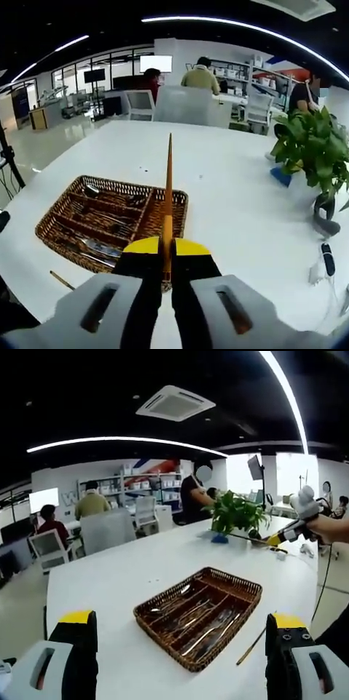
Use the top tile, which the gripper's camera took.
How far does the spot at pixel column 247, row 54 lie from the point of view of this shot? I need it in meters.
Somewhere near 3.517 meters.
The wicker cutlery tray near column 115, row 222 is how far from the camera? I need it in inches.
Approximately 14.2 inches.
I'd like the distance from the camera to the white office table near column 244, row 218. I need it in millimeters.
Its depth is about 390 millimeters.
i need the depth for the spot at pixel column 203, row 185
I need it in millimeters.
Roughly 501 millimeters from the viewpoint.
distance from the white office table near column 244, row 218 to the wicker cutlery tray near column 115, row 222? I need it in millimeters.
Approximately 349 millimeters.
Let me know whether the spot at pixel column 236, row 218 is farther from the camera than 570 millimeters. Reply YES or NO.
NO.
